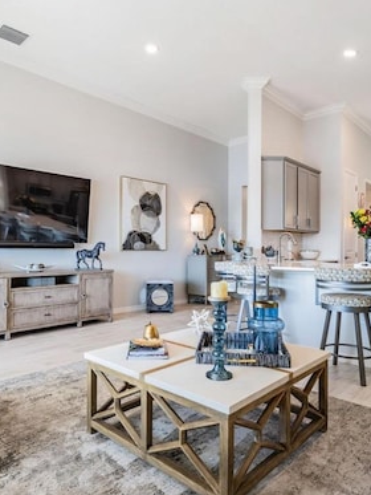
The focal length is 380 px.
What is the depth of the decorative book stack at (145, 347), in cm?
201.0
